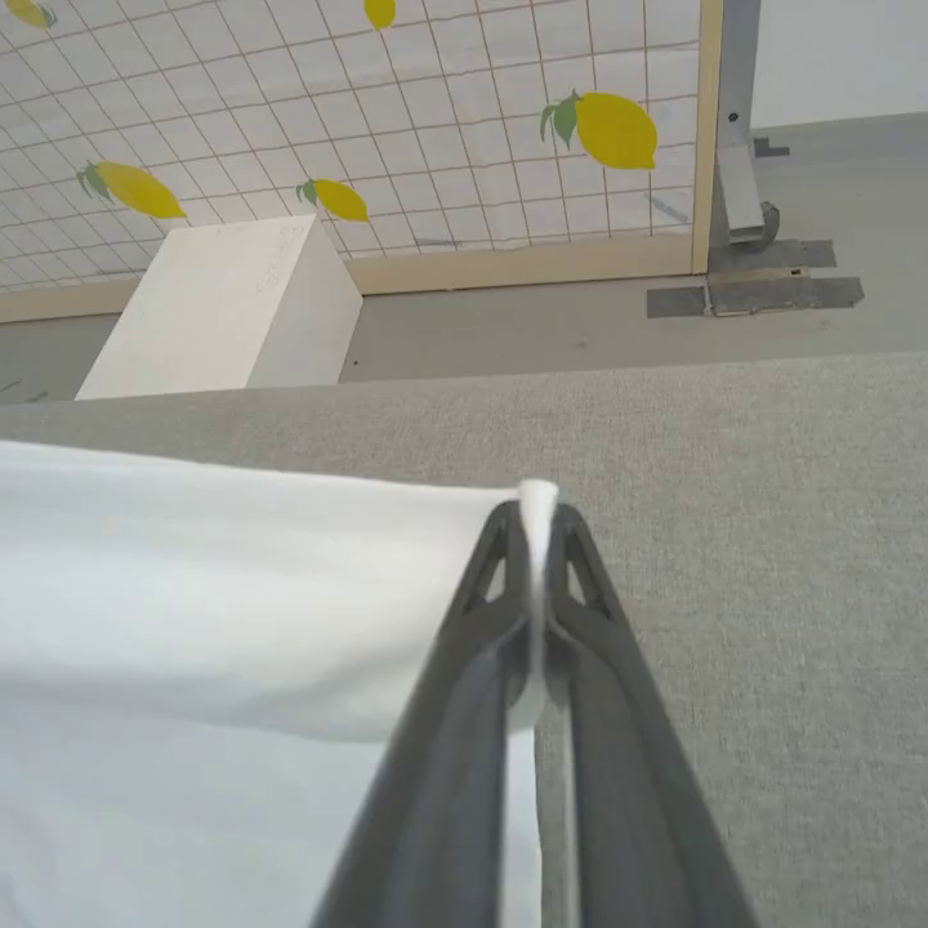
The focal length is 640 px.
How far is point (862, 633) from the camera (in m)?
0.215
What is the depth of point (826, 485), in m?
0.250
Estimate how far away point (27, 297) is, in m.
1.008
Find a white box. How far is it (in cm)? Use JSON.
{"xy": [231, 311], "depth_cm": 73.4}
